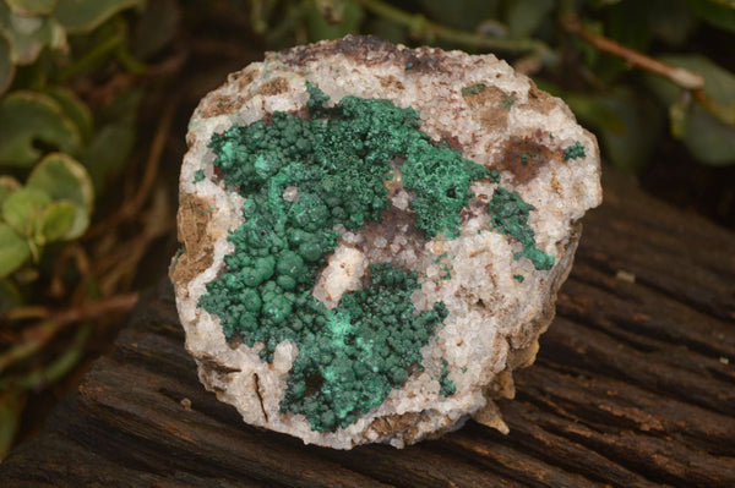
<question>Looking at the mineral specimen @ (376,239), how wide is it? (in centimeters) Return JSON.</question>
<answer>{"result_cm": 11.0}</answer>
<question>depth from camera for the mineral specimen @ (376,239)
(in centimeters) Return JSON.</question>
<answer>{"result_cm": 25.9}</answer>
